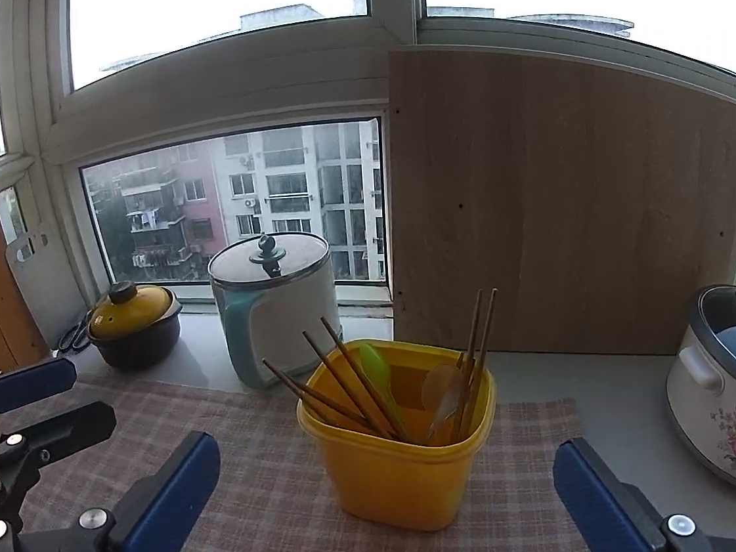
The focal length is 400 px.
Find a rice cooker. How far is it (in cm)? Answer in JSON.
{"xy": [272, 283], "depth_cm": 46.4}
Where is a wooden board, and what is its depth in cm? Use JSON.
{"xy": [589, 191], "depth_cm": 46.4}
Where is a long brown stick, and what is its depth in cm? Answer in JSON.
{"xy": [360, 411], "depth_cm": 33.8}
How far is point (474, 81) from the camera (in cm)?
43.3
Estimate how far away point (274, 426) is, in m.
0.466
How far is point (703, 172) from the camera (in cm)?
41.6
